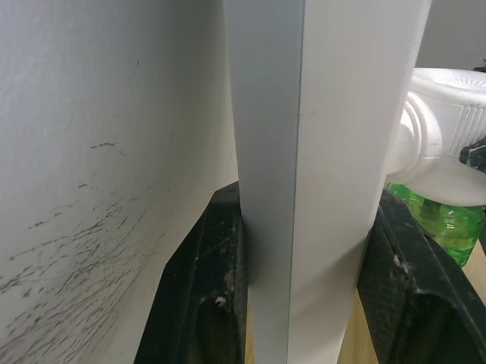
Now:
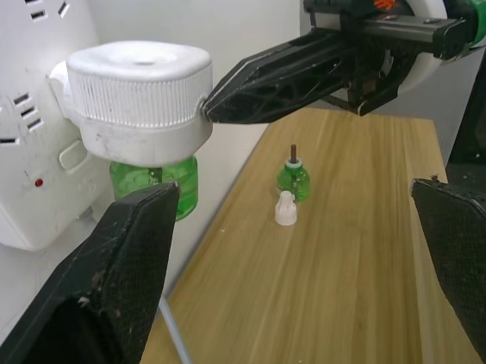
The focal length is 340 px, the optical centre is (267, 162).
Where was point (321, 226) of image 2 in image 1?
hidden
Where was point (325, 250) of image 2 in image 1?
hidden
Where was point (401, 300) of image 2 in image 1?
out of view
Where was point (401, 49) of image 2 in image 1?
out of view
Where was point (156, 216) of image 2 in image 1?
on the gripper
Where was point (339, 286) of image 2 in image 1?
out of view
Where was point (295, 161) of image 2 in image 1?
hidden
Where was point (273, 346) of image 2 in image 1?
out of view
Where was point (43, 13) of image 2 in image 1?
moved
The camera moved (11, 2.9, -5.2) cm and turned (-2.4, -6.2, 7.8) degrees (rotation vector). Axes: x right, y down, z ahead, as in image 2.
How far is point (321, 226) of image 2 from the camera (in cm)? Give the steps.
In image 1: hidden, so can't triangulate
Depth ~ 40.3 cm
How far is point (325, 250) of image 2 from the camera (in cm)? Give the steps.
In image 1: hidden, so can't triangulate
Depth ~ 37.3 cm
